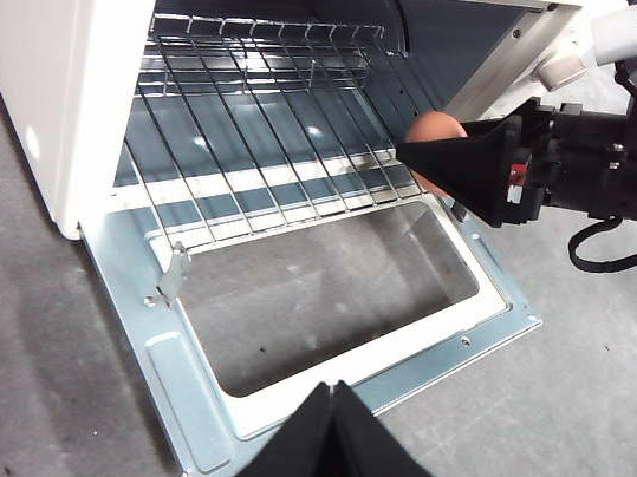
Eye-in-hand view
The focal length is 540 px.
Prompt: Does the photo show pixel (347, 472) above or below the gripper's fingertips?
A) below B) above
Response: A

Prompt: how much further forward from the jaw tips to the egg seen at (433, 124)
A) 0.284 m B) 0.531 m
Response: A

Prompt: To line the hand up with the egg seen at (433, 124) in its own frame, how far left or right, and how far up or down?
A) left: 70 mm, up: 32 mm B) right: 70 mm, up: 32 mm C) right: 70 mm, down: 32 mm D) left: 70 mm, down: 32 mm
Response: B

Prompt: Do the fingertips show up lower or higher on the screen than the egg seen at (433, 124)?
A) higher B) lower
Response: B

